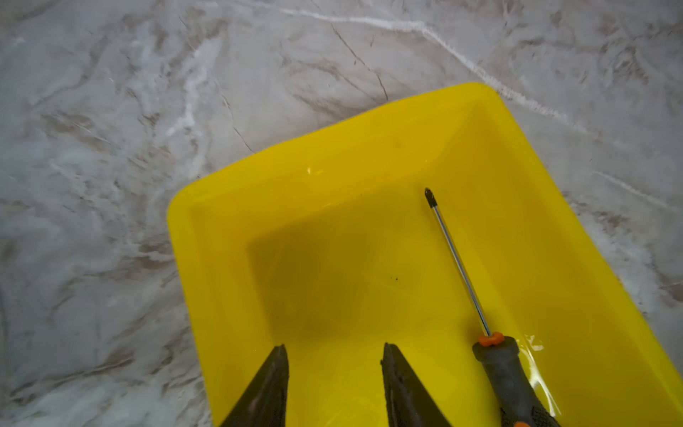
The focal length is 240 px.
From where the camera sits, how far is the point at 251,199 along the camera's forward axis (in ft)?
0.459

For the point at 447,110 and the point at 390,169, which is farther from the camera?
the point at 390,169

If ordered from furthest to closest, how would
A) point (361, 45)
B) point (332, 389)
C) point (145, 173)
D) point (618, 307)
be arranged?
point (361, 45), point (145, 173), point (332, 389), point (618, 307)

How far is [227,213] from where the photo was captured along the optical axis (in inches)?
5.56

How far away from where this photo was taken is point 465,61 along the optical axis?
22.9 cm

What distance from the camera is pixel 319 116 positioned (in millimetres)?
213

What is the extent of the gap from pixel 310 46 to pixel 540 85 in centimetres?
21.9

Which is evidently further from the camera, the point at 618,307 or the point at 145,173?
the point at 145,173

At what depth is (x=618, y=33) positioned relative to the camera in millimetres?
239

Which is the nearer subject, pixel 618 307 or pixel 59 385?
pixel 618 307

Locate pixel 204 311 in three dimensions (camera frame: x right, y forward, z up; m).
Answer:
(-0.060, 0.108, -0.037)

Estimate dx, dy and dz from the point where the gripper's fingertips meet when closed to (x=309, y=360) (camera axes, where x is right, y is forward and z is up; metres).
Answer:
(-0.018, 0.068, -0.036)

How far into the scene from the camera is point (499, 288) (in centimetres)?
17.1

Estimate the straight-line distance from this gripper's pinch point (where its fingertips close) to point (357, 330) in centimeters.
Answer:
7.6

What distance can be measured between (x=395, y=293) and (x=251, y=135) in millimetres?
169

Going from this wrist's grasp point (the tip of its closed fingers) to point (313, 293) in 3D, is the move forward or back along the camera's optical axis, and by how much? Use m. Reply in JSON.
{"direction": "forward", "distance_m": 0.078}

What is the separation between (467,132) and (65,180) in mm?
310

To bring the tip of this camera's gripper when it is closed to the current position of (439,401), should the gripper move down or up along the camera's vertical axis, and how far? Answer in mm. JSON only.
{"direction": "down", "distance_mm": 58}

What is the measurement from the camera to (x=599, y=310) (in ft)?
0.378

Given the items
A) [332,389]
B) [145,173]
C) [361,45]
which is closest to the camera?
[332,389]

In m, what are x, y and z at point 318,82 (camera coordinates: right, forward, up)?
(-0.018, 0.222, 0.122)

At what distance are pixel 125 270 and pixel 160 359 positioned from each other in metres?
0.067

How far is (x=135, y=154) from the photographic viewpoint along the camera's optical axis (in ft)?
0.664

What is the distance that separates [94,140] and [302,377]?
25.0cm

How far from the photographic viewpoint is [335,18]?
0.793 feet

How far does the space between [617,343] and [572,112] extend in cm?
19.4

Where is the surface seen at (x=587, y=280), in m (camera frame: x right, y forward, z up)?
(0.121, 0.116, -0.026)
